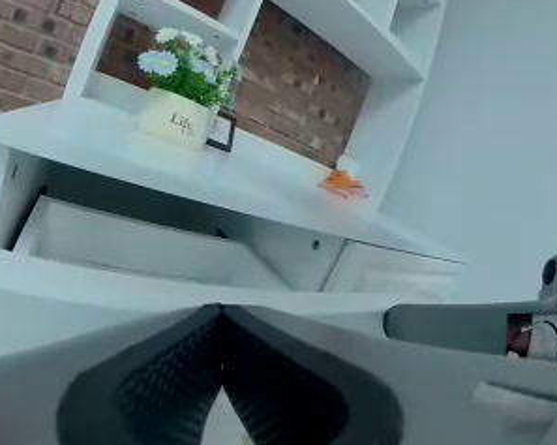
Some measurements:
Measure pixel (15,141) to pixel (255,276), straight line. (in centimeters) 37.4 cm
Pixel (57,153) further away than pixel (255,276)? No
Pixel (201,250) is how far from the camera (centimeters)? 45.0 cm
